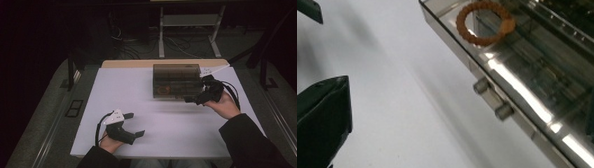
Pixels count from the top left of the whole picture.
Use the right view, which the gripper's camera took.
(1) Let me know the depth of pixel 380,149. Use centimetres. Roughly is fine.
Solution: Approx. 27 cm.
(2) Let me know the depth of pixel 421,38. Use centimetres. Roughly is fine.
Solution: Approx. 33 cm.
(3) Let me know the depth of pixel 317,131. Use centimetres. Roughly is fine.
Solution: Approx. 7 cm.
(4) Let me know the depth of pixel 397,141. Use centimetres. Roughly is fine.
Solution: Approx. 27 cm.
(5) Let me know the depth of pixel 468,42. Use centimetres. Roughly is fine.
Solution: Approx. 22 cm.
